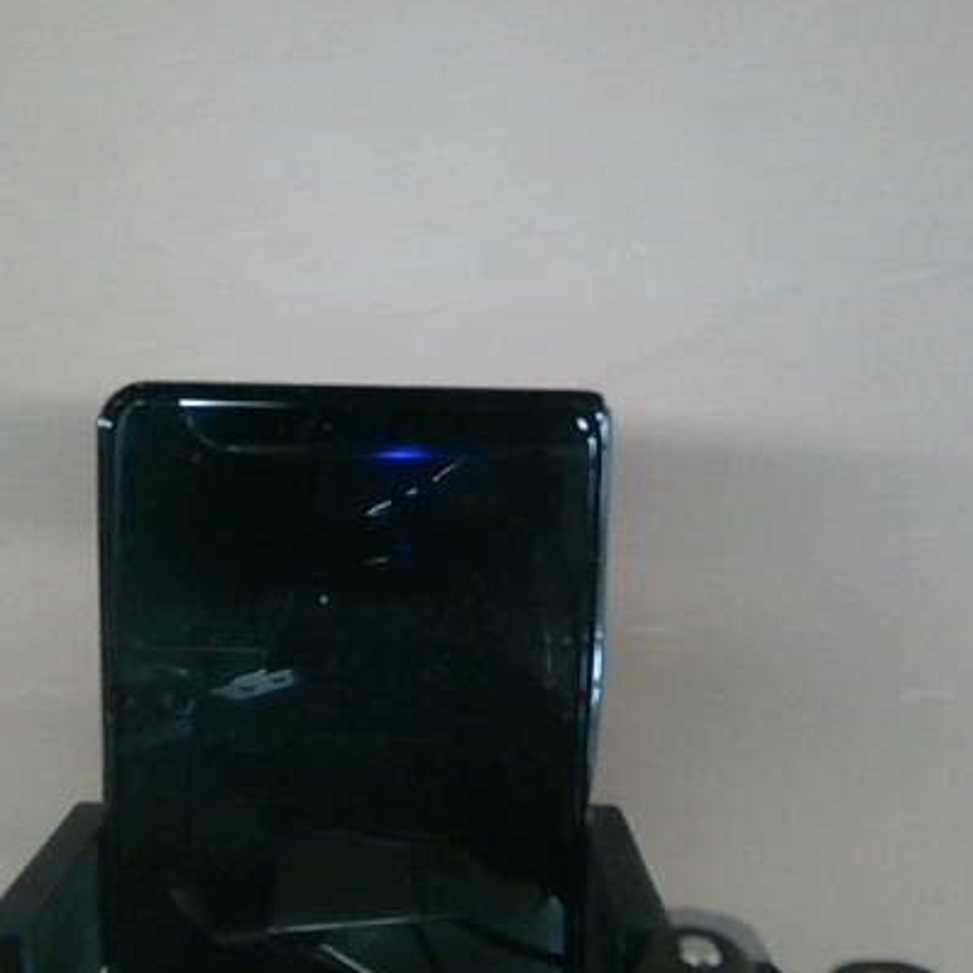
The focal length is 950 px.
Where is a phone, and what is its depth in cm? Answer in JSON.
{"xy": [353, 573], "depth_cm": 12.9}
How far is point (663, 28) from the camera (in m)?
0.202
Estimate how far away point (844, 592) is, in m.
0.219
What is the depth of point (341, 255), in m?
0.212
